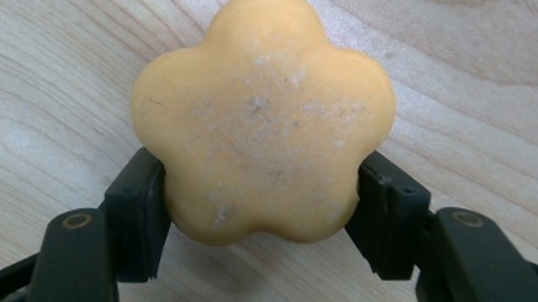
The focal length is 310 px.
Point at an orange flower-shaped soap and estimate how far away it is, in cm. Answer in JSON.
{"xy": [263, 118], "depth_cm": 6.8}
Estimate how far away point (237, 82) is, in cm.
6.6
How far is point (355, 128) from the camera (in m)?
0.07
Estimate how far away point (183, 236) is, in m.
0.11
